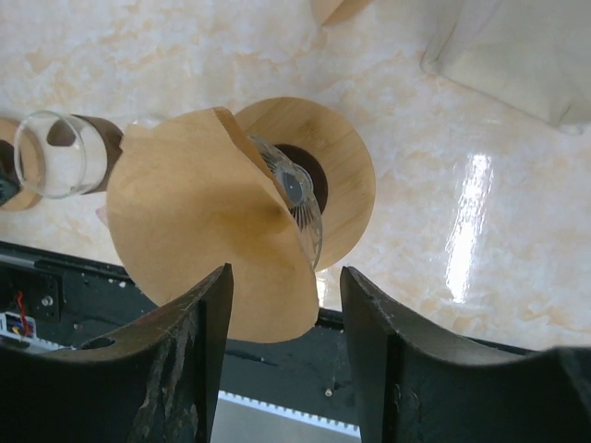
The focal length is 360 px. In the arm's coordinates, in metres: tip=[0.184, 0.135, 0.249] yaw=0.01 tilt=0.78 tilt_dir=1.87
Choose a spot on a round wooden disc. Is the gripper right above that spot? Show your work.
Round wooden disc: at (302, 124)
Going straight down, the gripper lands at: (300, 260)
Offset right in the picture ≈ -0.016 m
Offset up in the picture ≈ 0.073 m
Picture right, in the arm's axes = (cos(yaw), sin(yaw)) = (cos(0.01), sin(0.01)) = (1.000, 0.010)
Picture up, in the arm's axes = (-sin(yaw), cos(yaw)) = (-0.010, 1.000)
Move = offset right * picture right + offset up * picture up = -0.016 * (1.000, 0.010) + 0.073 * (-0.010, 1.000) = (-0.017, 0.073) m
Goal = tip + move = (0.184, 0.135) + (-0.017, 0.073) = (0.167, 0.208) m
Length of the move = sqrt((-0.017)^2 + 0.073^2) = 0.075 m
Lined up (within 0.02 m)? 0.075 >= 0.02, so no
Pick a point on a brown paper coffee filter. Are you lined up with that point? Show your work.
Brown paper coffee filter: at (194, 208)
Going straight down, the gripper lands at: (300, 260)
Offset right in the picture ≈ -0.056 m
Offset up in the picture ≈ 0.024 m
Picture right, in the arm's axes = (cos(yaw), sin(yaw)) = (cos(0.01), sin(0.01)) = (1.000, 0.010)
Picture up, in the arm's axes = (-sin(yaw), cos(yaw)) = (-0.010, 1.000)
Move = offset right * picture right + offset up * picture up = -0.056 * (1.000, 0.010) + 0.024 * (-0.010, 1.000) = (-0.056, 0.023) m
Goal = tip + move = (0.184, 0.135) + (-0.056, 0.023) = (0.128, 0.158) m
Length of the move = sqrt((-0.056)^2 + 0.023^2) = 0.061 m
Lined up (within 0.02 m)? 0.061 >= 0.02, so no
